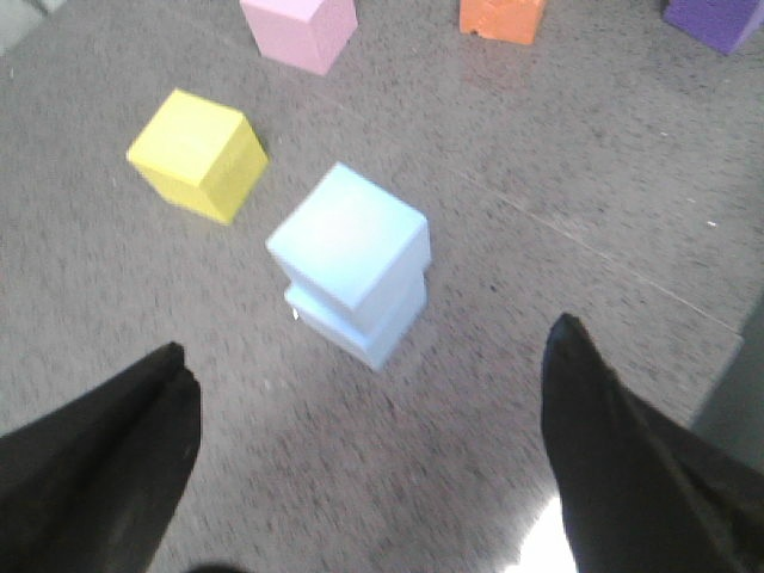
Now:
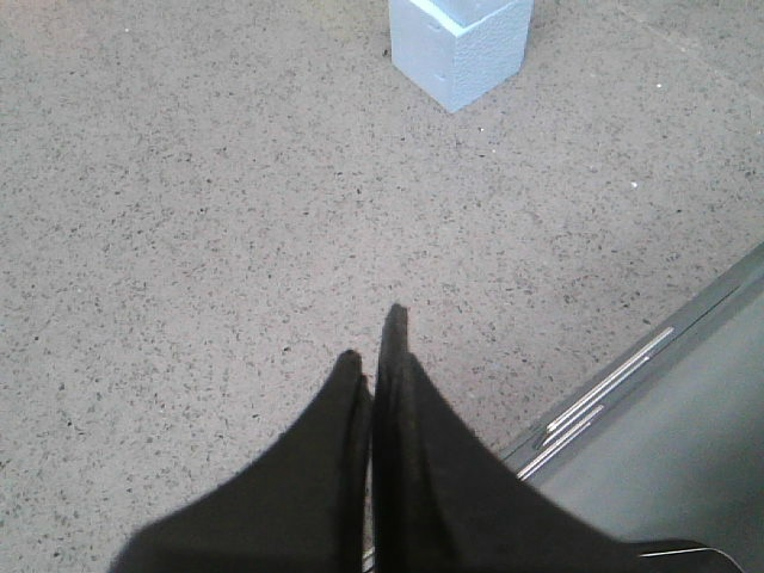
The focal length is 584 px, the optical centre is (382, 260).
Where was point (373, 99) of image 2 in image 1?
[298, 375]
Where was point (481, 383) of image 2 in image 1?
out of view
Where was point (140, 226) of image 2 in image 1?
out of view
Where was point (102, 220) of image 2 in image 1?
out of view
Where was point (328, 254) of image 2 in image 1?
out of view
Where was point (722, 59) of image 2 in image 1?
[606, 238]
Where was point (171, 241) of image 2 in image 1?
out of view
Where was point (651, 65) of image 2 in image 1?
[544, 263]
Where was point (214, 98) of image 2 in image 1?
hidden
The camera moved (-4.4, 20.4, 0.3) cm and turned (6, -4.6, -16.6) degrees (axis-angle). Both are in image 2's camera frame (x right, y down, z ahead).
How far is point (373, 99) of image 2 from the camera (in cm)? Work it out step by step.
Match in image 1: (298, 375)
Lens distortion: small
Corrected for the turn = (298, 375) rotated by (-6, 4.6, 16.6) degrees = (305, 415)
Parallax in y = 415 − 99 = 316 px
Pixels from centre = 415 − 260 = 155 px
Depth = (focal length × move down − pixels from centre × move ahead) ÷ parallax = (584 × 20.4 − 155 × 0.3) ÷ 316 = (11913.6 − 46.5) ÷ 316 = 11867.1 ÷ 316 = 37.6 cm
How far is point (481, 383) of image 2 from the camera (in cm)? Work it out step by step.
Match in image 1: out of view, so can't triangulate
Depth by eye ≈ 27.7 cm
